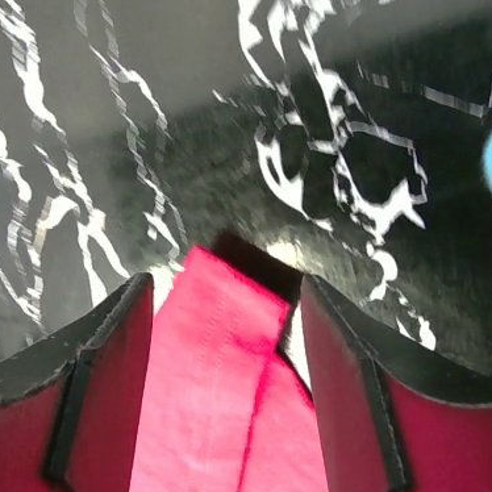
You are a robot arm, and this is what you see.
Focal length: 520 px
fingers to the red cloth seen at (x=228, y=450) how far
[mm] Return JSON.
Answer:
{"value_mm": 97}
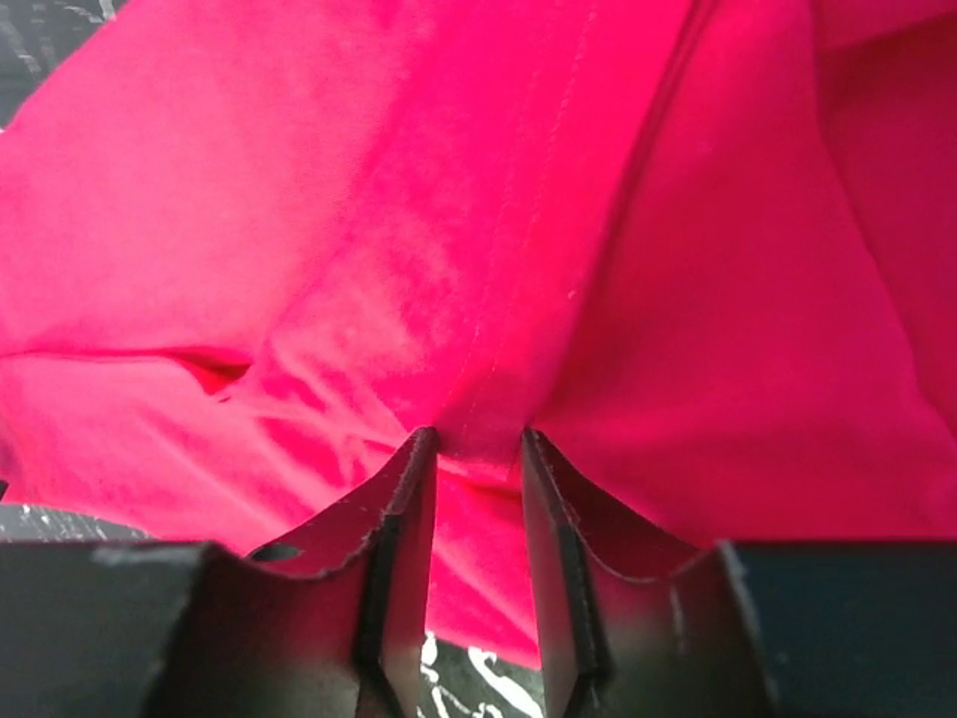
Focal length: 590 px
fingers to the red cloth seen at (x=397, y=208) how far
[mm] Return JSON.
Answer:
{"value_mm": 63}
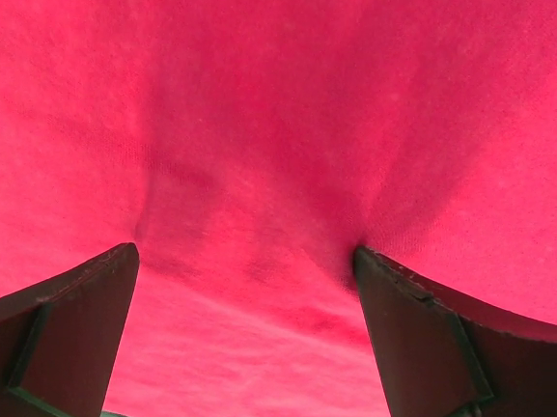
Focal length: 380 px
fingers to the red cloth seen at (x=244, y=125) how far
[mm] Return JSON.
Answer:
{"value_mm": 52}
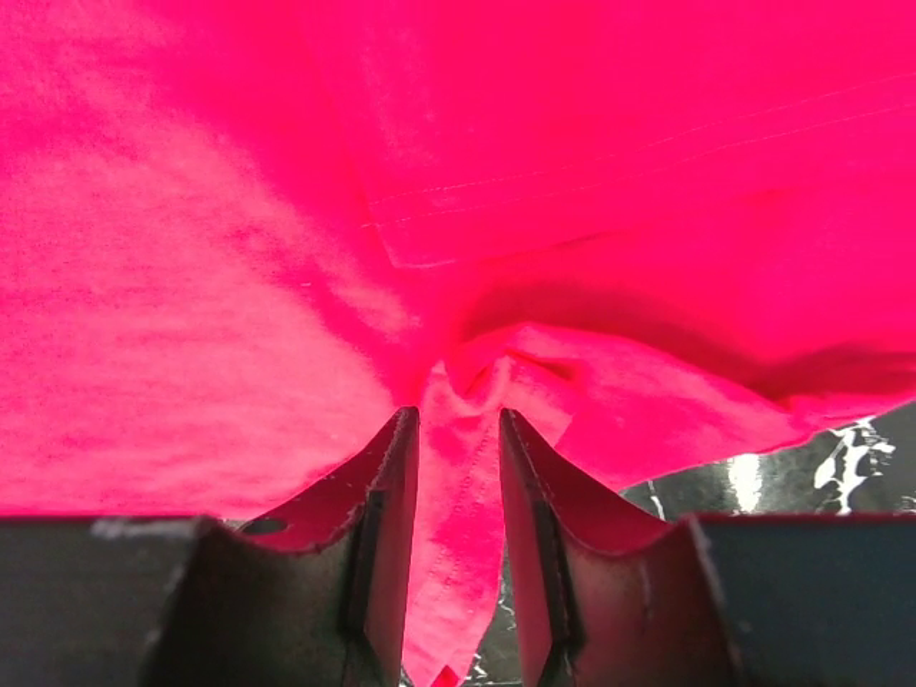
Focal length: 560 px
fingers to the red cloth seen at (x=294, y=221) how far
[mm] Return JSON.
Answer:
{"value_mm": 84}
